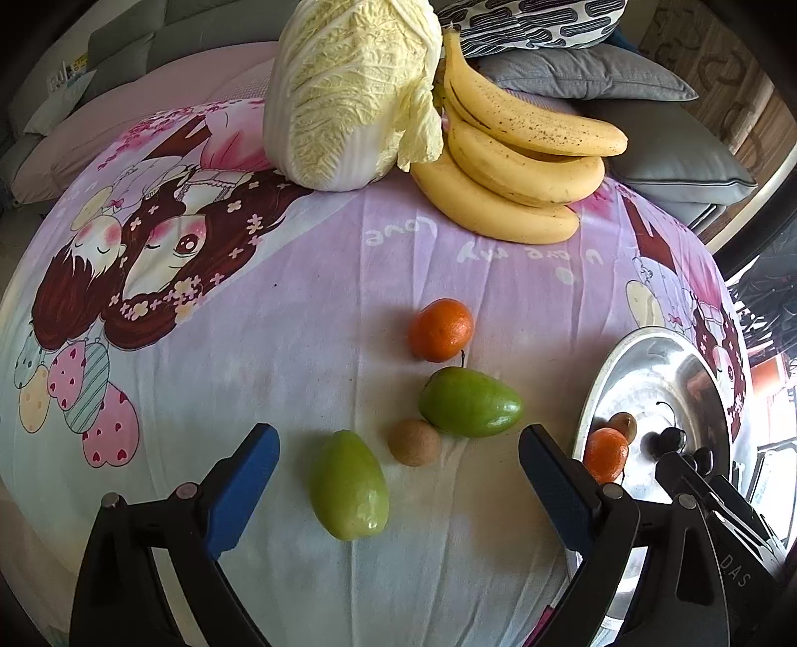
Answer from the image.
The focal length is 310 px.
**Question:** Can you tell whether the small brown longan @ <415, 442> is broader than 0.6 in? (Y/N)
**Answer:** Y.

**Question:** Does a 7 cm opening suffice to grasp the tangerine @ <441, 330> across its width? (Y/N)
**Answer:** Y.

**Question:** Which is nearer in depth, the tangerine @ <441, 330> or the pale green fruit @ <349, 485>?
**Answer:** pale green fruit

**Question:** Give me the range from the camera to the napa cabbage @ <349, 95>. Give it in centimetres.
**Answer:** 12

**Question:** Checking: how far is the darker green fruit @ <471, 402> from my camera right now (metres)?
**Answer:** 0.14

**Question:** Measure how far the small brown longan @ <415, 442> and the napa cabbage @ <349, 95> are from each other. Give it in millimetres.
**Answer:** 185

